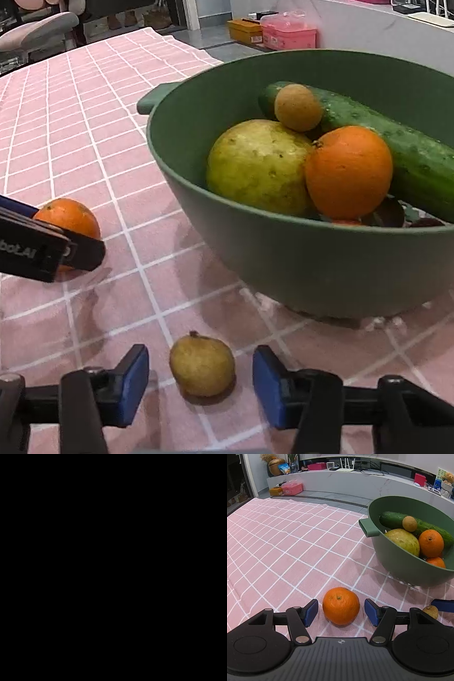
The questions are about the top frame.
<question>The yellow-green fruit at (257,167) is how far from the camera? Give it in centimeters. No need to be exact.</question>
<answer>19 cm</answer>
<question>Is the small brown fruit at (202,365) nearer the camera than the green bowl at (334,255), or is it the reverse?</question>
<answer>the green bowl</answer>
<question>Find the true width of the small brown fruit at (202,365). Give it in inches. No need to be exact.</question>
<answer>1 in</answer>
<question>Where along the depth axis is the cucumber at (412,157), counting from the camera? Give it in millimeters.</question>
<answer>163 mm</answer>
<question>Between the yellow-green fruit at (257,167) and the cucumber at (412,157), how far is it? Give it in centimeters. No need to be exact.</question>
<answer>8 cm</answer>
